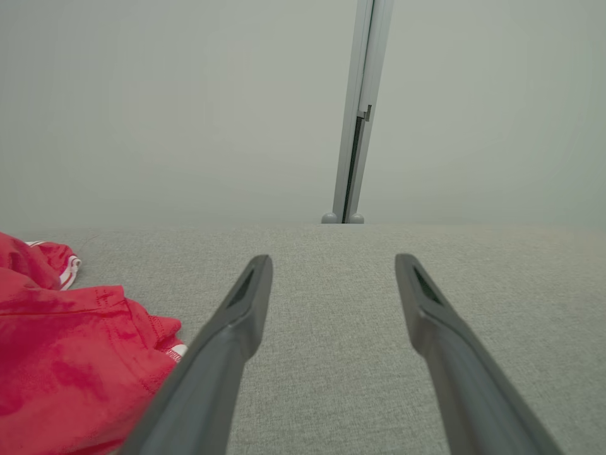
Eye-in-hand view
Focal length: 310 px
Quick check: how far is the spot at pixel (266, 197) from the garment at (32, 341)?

56.9cm

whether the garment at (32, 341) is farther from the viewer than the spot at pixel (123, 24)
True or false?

false

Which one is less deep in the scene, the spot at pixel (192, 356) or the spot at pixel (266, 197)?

the spot at pixel (192, 356)

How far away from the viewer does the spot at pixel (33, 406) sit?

17.4cm

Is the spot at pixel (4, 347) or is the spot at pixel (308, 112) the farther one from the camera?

the spot at pixel (308, 112)

